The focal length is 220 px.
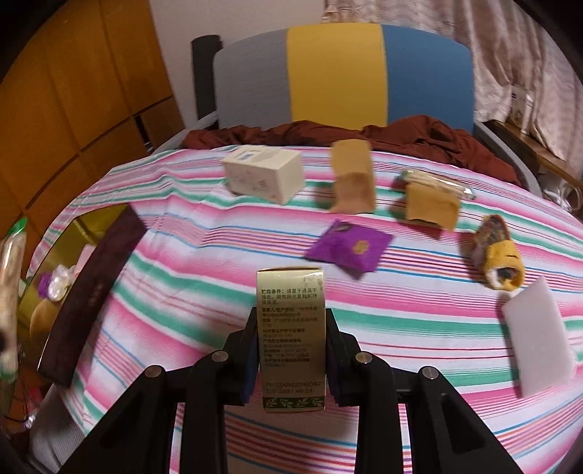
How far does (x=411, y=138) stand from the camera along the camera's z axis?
394mm

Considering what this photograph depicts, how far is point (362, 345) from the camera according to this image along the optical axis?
0.152 metres

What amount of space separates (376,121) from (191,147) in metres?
0.657

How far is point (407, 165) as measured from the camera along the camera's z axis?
304mm

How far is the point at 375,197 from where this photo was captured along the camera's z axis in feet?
0.716

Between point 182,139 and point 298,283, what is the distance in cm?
88.8

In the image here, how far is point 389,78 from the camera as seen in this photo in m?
0.562

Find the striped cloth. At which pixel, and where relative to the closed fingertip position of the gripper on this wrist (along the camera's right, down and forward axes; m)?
(204,292), offset (-0.082, -0.002, 0.069)

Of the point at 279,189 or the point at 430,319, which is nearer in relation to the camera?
the point at 430,319

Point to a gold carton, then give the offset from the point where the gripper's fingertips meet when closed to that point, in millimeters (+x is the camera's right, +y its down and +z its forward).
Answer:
(292, 328), offset (0, -4, -32)

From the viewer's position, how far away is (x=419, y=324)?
0.503 ft

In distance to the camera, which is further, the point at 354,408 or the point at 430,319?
the point at 430,319

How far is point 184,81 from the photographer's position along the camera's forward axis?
3.209ft

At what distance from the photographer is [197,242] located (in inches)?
10.10

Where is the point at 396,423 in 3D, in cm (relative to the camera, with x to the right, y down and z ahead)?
(3.0, 4.8, 4.5)

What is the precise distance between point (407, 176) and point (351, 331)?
0.638ft

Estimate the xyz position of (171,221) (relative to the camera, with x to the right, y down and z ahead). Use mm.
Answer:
(-160, -45, 271)

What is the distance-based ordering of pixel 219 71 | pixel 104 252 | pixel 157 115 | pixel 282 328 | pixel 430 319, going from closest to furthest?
pixel 282 328 → pixel 430 319 → pixel 104 252 → pixel 219 71 → pixel 157 115

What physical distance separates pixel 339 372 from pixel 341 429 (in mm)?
81
